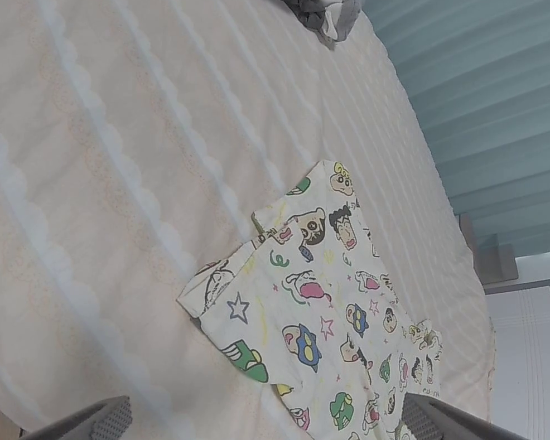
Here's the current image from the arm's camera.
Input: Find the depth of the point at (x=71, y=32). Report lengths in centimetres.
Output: 18.6 centimetres
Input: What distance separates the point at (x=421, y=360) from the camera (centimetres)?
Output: 50.4 centimetres
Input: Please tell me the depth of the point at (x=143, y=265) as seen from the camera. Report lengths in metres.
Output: 0.189 metres
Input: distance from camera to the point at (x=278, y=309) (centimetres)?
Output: 25.3 centimetres
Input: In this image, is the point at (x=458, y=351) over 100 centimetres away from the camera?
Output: No
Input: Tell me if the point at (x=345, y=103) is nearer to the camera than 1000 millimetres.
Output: Yes
